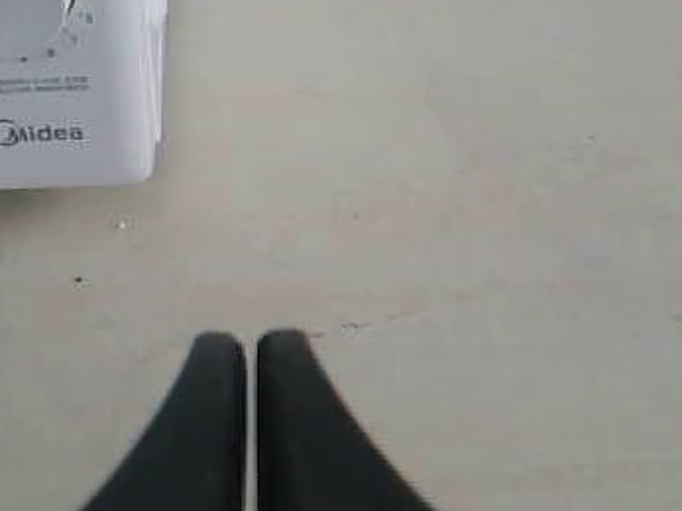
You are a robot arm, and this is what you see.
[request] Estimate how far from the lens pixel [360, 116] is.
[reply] 17.7 in
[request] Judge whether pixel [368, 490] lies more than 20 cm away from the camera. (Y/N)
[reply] N
